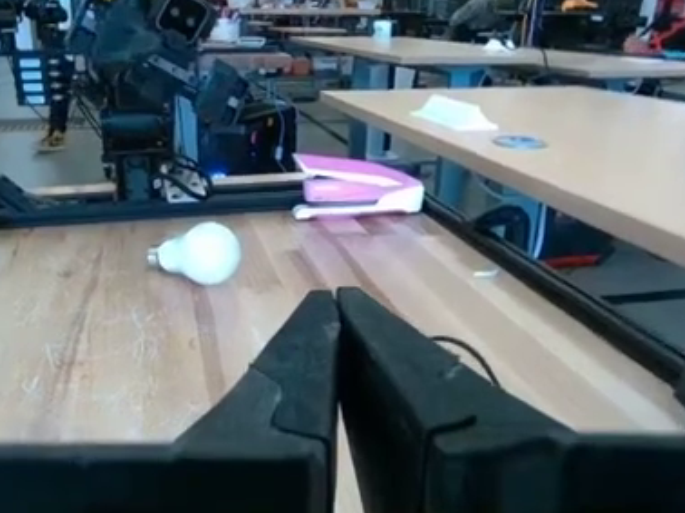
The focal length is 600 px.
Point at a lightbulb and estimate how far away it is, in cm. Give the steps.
Position in the image: (198, 256)
Endpoints: (171, 239), (239, 265)
Span in the image = √((239 − 171)² + (265 − 239)²) = 73 px
Actual span ≈ 7.3 cm
Distance from the camera = focal length × actual span / span in the image = 600 × 7.3 / 73 = 60.0 cm
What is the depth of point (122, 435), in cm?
36.2
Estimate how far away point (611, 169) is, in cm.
70.9
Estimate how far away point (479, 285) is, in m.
0.551
